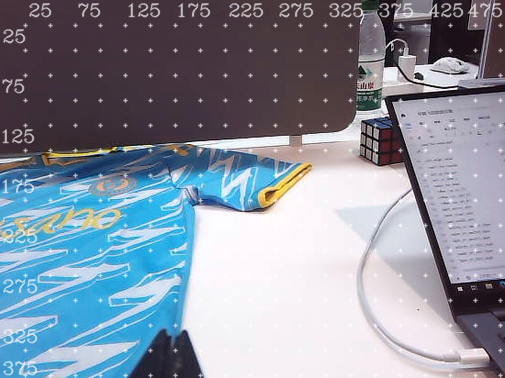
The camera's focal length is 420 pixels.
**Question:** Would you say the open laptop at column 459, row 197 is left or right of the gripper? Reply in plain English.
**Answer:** Pretty sure it's right.

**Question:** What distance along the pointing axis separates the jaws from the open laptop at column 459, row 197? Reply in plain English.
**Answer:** Approx. 24.6cm.

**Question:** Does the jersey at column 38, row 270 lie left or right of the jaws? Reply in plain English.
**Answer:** Going by the photo, left.

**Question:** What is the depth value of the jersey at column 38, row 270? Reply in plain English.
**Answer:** 45.1cm.

